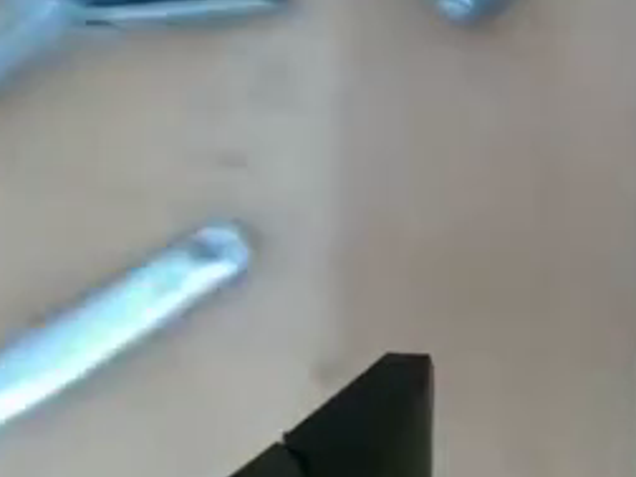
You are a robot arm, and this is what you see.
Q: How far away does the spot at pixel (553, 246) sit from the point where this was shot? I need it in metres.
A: 0.167
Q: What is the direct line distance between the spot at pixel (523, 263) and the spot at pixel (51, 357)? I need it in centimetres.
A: 10.8
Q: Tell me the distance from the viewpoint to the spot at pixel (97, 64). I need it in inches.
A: 7.6
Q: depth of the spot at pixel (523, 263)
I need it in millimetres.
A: 169
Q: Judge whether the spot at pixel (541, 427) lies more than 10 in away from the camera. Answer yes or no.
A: No
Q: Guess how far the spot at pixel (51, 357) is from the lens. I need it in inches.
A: 7.7
